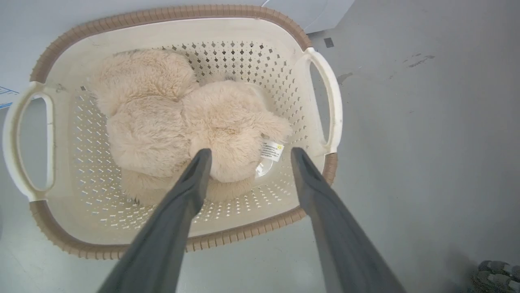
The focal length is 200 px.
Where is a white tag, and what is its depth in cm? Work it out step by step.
Location: (271, 149)
Edge pixels: (261, 147), (281, 153)
Span in the image = sqrt((281 - 261)^2 + (153 - 147)^2) = 21 px
True span: about 2.7 cm
Depth = focal length * true span / span in the image = 200 * 2.7 / 21 = 25.7 cm
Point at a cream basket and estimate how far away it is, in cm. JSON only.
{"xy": [241, 40], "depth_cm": 25.3}
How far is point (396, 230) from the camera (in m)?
0.34
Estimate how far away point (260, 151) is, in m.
0.25
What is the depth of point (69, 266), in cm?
30.9
